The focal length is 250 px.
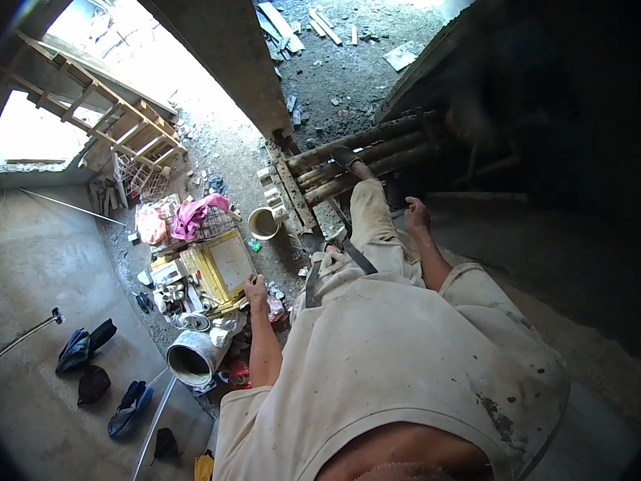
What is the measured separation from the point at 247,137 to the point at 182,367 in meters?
2.84

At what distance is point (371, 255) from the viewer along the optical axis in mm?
523

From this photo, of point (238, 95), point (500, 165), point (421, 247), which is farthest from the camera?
point (500, 165)

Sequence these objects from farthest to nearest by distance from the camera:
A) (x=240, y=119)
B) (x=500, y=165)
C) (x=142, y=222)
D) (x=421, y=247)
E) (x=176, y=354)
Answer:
(x=240, y=119) → (x=176, y=354) → (x=142, y=222) → (x=500, y=165) → (x=421, y=247)

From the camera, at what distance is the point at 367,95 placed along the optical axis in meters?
2.68

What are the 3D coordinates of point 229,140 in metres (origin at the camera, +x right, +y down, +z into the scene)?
(-1.105, -1.209, 2.663)

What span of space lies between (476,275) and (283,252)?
261.2 centimetres

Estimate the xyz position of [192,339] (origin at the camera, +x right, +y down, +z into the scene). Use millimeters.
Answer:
(-1343, 1030, 2183)

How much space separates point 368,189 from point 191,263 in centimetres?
205.3

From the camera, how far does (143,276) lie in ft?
9.01

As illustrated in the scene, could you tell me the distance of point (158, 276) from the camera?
2.09 m

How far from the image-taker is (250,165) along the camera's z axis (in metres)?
2.70

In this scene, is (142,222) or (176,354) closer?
(142,222)

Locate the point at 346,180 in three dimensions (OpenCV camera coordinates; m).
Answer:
(0.133, -0.314, 1.265)

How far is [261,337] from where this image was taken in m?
0.49

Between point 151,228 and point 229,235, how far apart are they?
90.6cm

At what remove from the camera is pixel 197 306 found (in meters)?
2.26

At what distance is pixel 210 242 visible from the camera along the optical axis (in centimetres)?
231.0

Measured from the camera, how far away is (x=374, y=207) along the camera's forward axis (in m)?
0.74

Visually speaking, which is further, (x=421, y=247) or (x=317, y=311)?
(x=421, y=247)

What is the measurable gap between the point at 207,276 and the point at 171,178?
152.7 cm

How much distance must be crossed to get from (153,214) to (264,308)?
82.22 inches

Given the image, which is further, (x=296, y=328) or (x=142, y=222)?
(x=142, y=222)
